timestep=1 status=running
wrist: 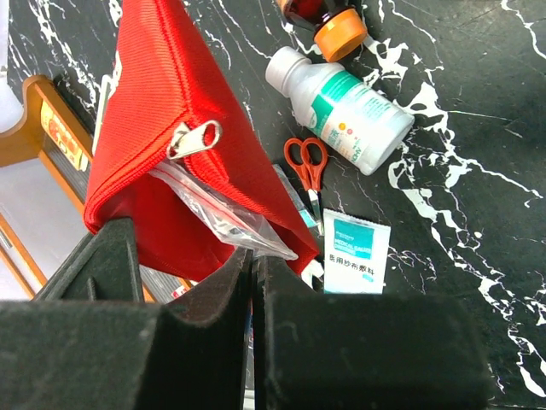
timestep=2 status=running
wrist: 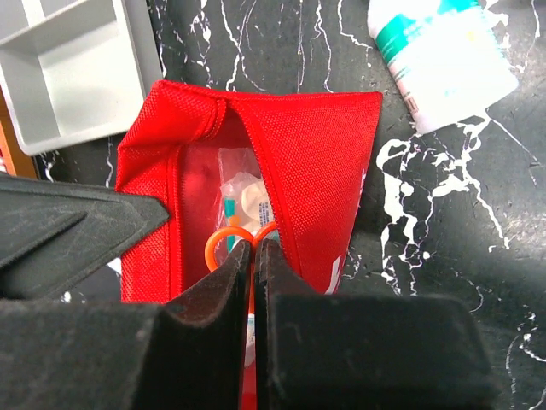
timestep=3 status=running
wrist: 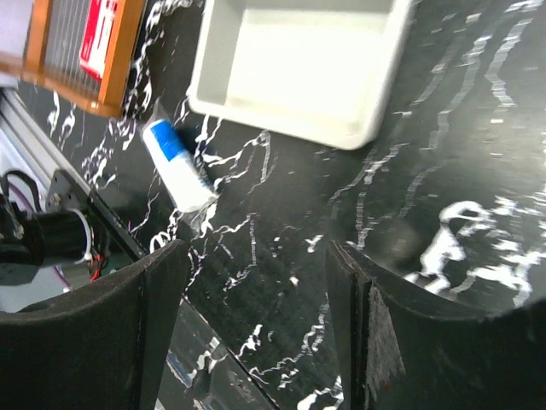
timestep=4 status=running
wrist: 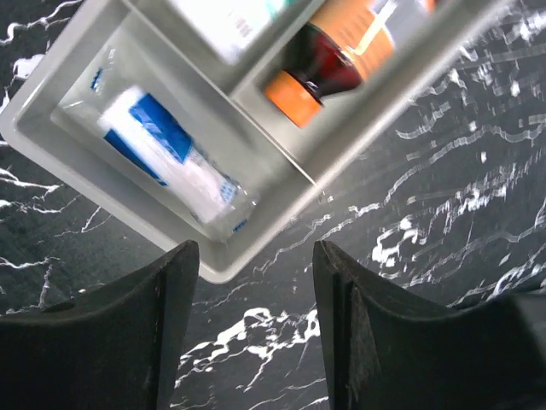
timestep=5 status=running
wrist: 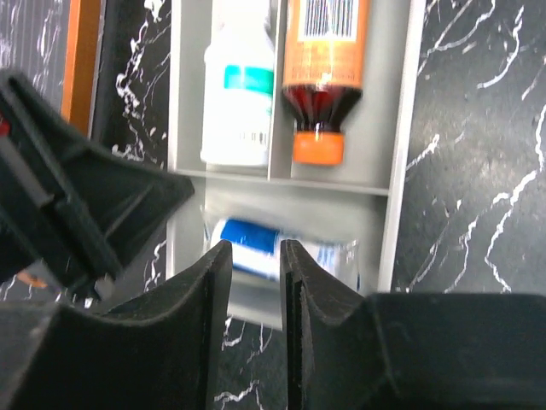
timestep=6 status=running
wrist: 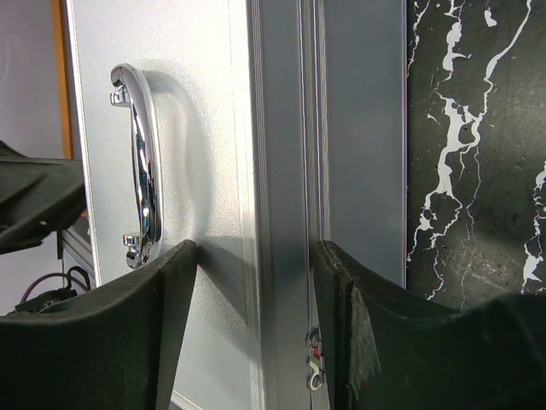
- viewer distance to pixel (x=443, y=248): 231 mm
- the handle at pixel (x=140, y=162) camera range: 137 mm
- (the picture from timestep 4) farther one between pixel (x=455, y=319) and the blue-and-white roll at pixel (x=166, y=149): The blue-and-white roll at pixel (x=166, y=149)
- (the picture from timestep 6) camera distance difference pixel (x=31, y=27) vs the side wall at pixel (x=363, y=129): 410 mm
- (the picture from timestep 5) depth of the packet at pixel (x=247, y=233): 207 mm
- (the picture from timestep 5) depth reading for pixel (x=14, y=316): 32 mm
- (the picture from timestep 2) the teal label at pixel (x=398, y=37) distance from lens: 149 mm
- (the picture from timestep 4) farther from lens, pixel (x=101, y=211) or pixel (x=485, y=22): Pixel (x=101, y=211)
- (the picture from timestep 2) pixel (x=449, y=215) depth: 197 mm
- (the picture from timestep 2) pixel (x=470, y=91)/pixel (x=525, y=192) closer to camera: Pixel (x=470, y=91)
